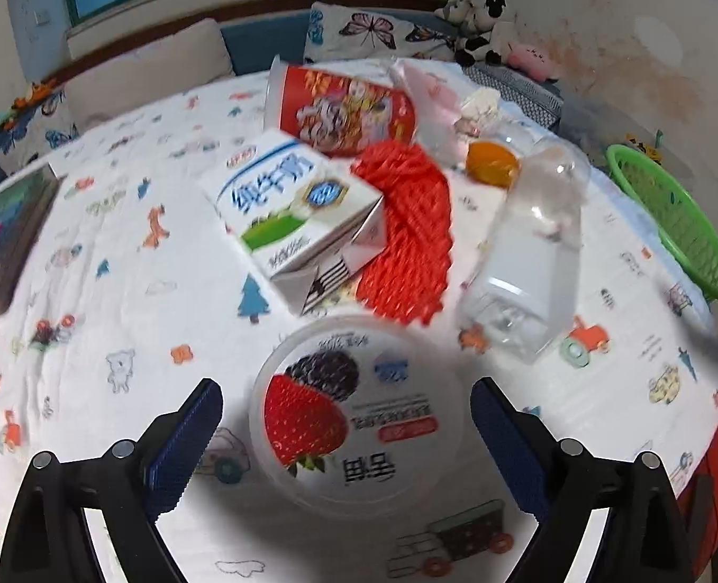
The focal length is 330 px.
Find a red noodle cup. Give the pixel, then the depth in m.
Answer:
[340,109], 0.211 m

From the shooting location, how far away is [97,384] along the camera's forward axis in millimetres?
135

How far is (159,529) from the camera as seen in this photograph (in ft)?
0.32

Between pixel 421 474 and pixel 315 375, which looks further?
pixel 315 375

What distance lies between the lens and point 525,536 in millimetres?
102

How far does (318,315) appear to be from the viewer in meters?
0.17

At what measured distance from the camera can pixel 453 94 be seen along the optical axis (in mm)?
245

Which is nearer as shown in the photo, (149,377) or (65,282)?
(149,377)

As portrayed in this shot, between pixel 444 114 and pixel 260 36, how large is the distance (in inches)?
42.06

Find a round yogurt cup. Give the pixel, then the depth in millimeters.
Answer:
[356,413], 122 millimeters

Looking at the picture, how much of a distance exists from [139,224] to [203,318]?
122 millimetres

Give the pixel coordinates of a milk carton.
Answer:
(292, 212)

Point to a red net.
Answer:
[409, 228]

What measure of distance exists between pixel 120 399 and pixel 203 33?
1143 millimetres

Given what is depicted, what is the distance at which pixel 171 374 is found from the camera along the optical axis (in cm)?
14.4

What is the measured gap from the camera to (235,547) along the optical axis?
9.9cm

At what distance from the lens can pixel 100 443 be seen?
0.382ft

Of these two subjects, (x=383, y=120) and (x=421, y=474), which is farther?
(x=383, y=120)

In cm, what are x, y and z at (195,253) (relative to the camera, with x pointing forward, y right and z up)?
(19.3, -10.6, 2.5)

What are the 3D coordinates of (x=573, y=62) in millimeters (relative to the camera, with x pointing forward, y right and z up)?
(783, 809, 843)

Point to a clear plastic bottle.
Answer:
(530, 249)

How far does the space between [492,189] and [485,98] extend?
111 millimetres
